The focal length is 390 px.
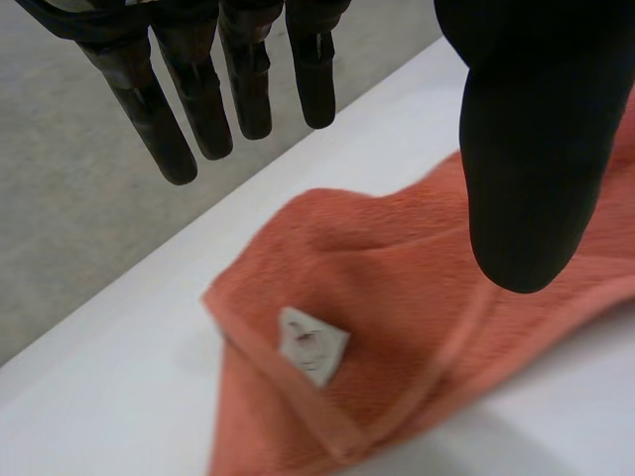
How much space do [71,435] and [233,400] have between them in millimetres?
166

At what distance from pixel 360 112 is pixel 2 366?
26.82 inches

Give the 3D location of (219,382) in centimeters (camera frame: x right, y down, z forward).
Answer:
(-7.1, 10.2, 28.0)

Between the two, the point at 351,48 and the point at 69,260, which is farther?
the point at 351,48

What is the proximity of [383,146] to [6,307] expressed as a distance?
0.583 meters

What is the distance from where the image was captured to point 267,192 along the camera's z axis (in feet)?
1.856

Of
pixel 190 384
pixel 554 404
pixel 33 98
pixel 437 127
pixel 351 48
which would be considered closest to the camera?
pixel 554 404

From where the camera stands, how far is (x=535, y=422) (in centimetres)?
18.1

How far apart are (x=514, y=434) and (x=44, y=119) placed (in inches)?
25.31

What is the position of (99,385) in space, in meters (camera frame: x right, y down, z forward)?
(-0.205, 0.135, 0.363)

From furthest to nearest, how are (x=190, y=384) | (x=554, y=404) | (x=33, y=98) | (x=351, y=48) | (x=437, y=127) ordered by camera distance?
(x=351, y=48), (x=33, y=98), (x=437, y=127), (x=190, y=384), (x=554, y=404)

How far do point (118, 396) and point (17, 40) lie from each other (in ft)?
1.584

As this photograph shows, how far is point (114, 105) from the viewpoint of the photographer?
0.568 meters

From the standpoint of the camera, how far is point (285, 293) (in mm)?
325

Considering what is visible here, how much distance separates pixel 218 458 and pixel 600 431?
199 millimetres

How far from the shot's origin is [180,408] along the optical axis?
27.8cm

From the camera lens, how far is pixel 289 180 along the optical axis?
55.5 cm

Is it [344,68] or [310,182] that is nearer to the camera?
[310,182]

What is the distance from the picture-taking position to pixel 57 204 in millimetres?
563

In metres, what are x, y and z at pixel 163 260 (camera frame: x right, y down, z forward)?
(-0.228, 0.028, 0.571)

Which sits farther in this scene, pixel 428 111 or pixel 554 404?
pixel 428 111

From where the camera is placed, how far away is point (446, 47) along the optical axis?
0.714m

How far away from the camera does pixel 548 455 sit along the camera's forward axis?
0.557 ft
